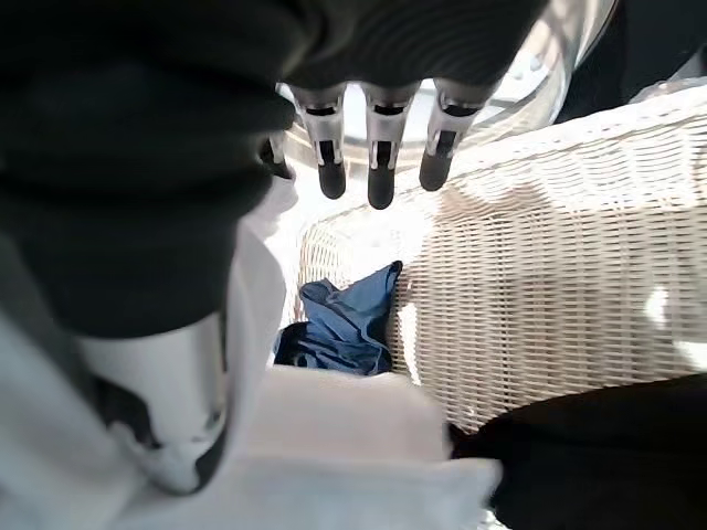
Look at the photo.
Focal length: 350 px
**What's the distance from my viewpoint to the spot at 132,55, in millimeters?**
Roughly 41 mm from the viewpoint.

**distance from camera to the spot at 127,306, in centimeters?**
I'd estimate 5.9 cm.

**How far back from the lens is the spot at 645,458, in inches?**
I'd say 8.7 in.

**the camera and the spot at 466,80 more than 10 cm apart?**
Nope

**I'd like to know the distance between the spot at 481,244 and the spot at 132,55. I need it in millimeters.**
They're about 327 mm apart.

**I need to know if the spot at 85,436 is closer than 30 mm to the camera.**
Nope

